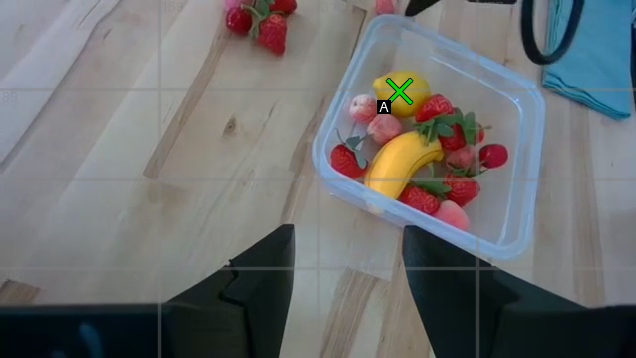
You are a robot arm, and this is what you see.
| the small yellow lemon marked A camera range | 290 mm |
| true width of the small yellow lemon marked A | 51 mm |
